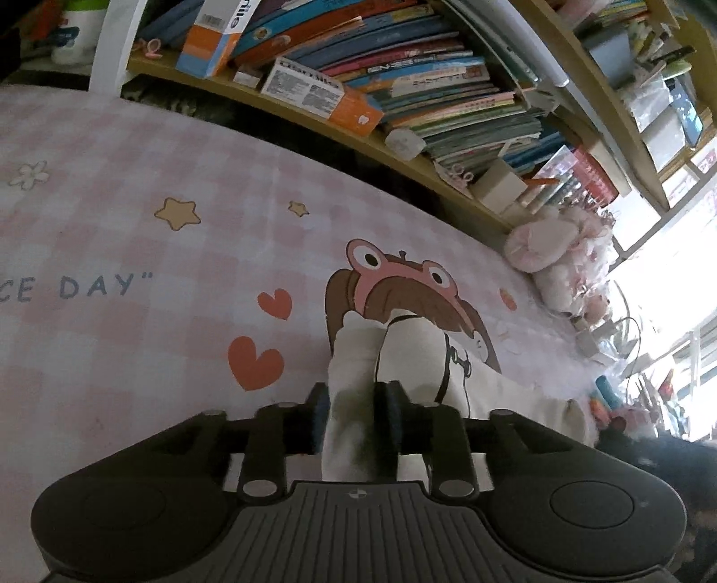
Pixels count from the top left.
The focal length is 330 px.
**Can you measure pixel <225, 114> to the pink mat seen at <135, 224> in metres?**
0.273 metres.

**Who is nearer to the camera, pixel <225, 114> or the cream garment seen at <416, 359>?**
The cream garment seen at <416, 359>.

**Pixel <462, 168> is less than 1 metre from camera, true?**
Yes.

